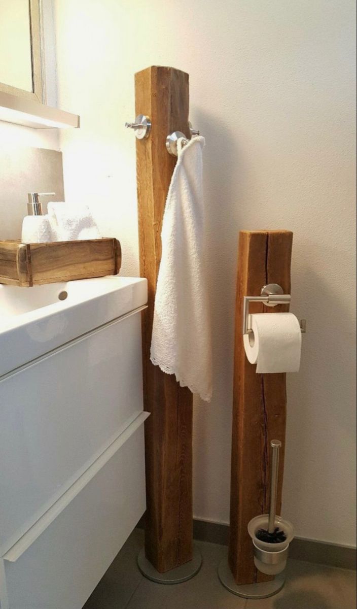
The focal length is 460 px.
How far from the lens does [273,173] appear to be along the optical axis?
1214 mm

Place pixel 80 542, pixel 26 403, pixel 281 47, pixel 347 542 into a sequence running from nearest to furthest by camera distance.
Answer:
pixel 26 403, pixel 80 542, pixel 281 47, pixel 347 542

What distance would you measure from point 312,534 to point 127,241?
104cm

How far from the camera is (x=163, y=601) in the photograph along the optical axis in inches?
49.8

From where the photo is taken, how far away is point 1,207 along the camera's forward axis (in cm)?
117

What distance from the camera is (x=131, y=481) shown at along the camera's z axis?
1.20 m

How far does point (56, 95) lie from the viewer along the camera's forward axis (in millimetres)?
1357

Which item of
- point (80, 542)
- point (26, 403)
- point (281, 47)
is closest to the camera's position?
point (26, 403)

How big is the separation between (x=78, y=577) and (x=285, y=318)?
2.34 feet

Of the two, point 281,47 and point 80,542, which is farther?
point 281,47

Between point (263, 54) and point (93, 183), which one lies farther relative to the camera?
point (93, 183)

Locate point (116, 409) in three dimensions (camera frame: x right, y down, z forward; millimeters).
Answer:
(-147, 251, 1098)

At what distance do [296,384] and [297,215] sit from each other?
467 mm

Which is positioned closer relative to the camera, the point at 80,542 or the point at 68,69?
the point at 80,542

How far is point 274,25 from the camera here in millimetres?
1141

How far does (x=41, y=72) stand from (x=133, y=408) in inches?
37.2

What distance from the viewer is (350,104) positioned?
44.1 inches

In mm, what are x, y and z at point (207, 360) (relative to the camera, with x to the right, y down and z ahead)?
(76, 144, 1197)

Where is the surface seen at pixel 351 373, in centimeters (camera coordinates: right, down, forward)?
(47, 19, 126)

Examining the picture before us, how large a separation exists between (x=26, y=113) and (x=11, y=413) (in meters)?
0.70

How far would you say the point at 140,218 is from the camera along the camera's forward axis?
3.95 ft

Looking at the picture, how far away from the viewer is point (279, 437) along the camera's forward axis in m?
1.22

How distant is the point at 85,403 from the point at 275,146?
797mm
